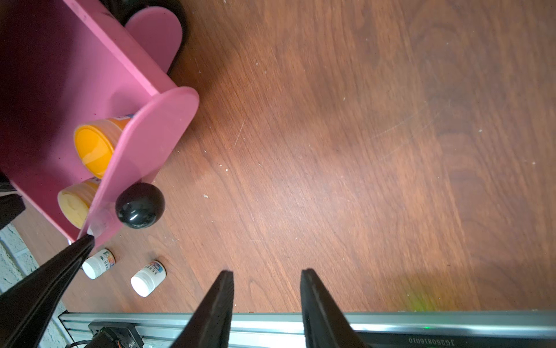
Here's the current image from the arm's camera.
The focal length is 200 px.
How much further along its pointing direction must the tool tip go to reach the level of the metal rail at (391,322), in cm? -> 4.5
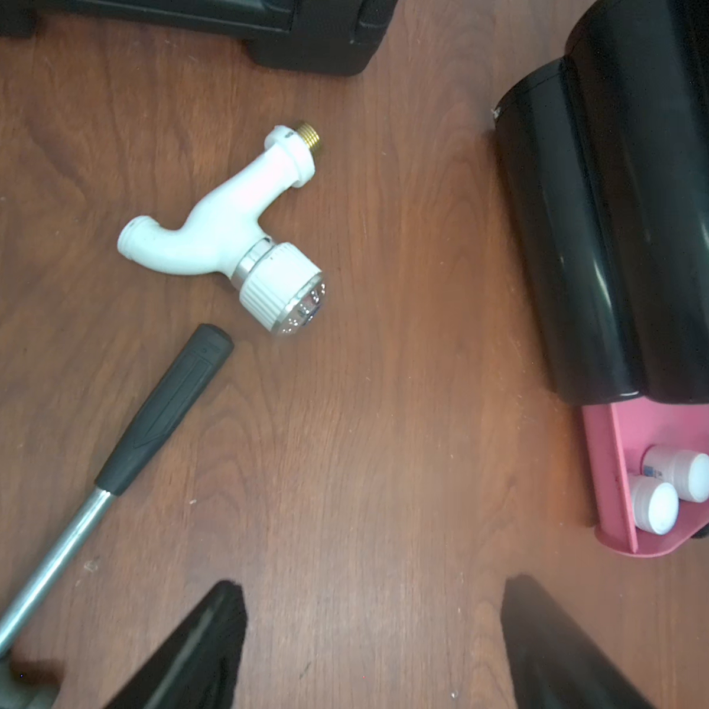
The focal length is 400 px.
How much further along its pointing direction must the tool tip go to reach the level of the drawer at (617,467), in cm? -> 14.0
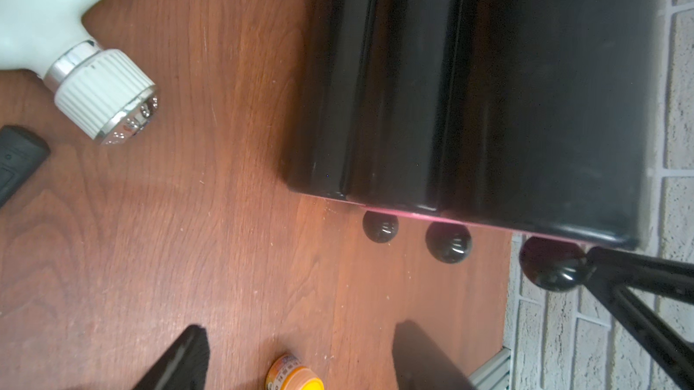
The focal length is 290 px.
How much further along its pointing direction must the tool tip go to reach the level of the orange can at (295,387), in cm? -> 5.7
